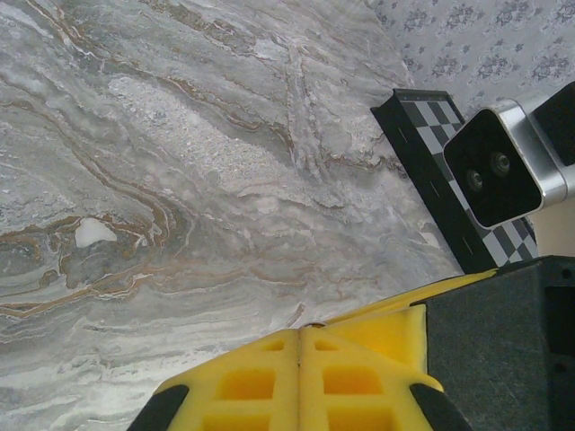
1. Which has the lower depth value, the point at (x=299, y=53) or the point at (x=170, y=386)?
point at (x=170, y=386)
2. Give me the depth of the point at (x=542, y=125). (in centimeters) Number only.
11.0
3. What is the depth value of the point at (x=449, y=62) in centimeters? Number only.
63.3
